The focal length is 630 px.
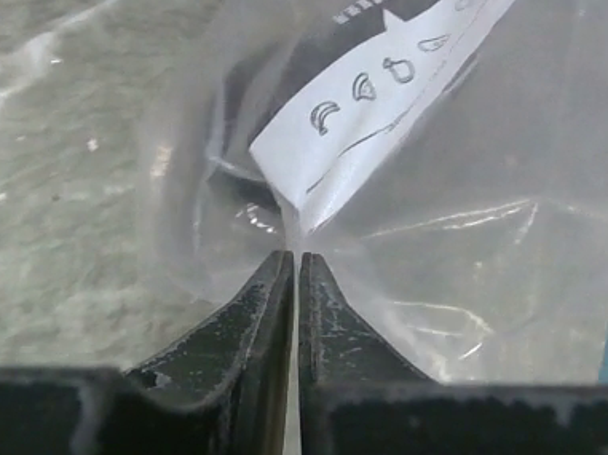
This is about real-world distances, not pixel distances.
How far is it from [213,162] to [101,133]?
1.80 inches

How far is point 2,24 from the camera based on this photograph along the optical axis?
0.238m

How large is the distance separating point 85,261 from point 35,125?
0.180 ft

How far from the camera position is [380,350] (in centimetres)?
9.2

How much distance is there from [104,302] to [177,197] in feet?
0.163

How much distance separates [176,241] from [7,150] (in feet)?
0.233

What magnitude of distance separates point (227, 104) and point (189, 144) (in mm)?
25

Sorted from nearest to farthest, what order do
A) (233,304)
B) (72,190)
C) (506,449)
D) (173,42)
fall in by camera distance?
(506,449), (233,304), (72,190), (173,42)

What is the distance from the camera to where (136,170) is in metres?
0.250

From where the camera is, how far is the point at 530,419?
35 mm

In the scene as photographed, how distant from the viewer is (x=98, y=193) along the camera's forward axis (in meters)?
0.243

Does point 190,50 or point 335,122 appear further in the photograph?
point 190,50

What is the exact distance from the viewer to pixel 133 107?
9.95 inches

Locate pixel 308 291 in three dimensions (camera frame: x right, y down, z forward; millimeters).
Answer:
(1, 12, 121)

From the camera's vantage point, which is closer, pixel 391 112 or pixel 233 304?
pixel 233 304

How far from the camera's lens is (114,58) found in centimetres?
25.3

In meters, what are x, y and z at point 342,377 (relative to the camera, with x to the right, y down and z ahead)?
(0.005, 0.019, 0.080)

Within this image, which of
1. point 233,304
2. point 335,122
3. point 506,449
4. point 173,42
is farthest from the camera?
point 173,42

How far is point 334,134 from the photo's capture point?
0.659 feet

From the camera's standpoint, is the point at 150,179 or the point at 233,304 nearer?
the point at 233,304

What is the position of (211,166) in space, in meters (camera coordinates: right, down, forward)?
(-0.039, -0.026, 0.262)

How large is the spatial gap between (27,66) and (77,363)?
114mm

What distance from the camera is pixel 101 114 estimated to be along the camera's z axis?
0.812 feet
